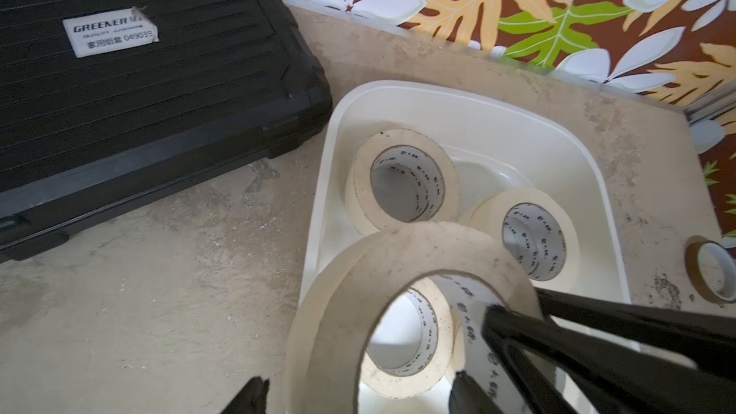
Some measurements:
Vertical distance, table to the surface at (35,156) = 8 centimeters
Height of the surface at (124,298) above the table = 0 centimeters
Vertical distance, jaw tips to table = 23 centimeters
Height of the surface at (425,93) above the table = 9 centimeters
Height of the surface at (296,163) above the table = 0 centimeters
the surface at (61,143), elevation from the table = 8 centimeters
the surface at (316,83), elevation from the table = 8 centimeters
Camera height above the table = 33 centimeters
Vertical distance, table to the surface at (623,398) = 26 centimeters
